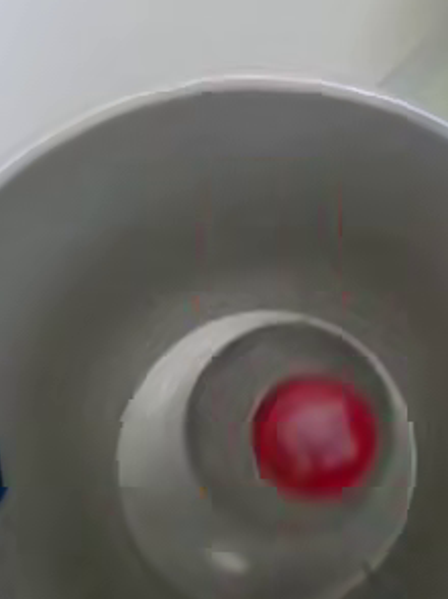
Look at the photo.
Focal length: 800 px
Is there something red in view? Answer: Yes, a round red object.
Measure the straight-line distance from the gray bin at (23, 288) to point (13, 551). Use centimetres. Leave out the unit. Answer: 9.1
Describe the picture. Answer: A blurry close-up shows a round, shiny red object inside a small grayish round container, which sits within a larger grayish-white round one, with a bit of dark blue at the left edge.
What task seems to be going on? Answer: The gripper may be about to pick up an object from inside a container, or may have just placed it there.
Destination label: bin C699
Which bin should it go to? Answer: It should go to bin C699.
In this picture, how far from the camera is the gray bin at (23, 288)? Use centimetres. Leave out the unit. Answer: 26.7
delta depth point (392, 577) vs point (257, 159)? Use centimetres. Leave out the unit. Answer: 9.4
